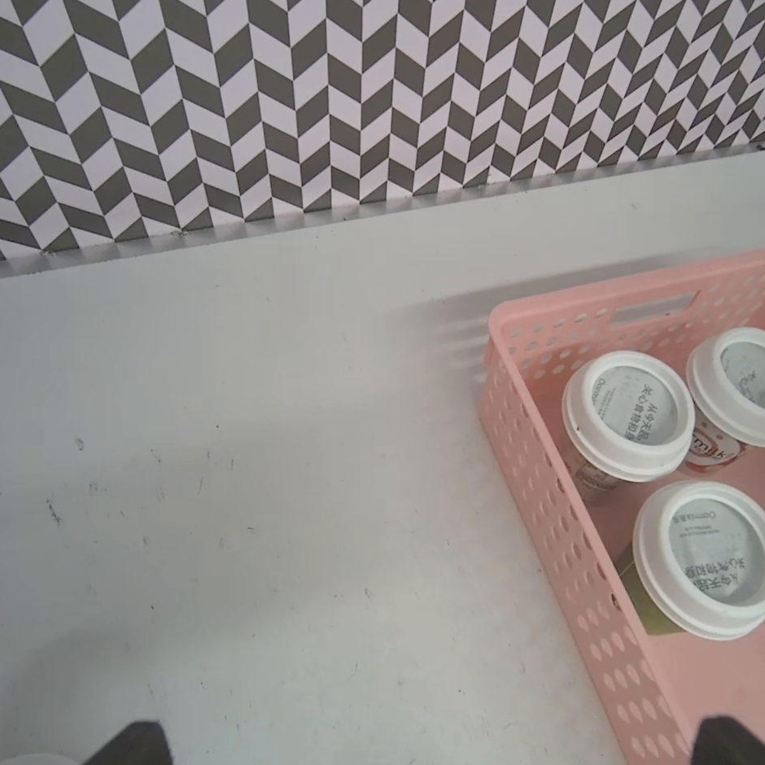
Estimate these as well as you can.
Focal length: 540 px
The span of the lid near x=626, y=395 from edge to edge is 0.07 m.
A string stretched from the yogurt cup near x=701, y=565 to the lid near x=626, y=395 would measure 0.09 m.
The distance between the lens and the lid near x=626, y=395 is 0.31 m.
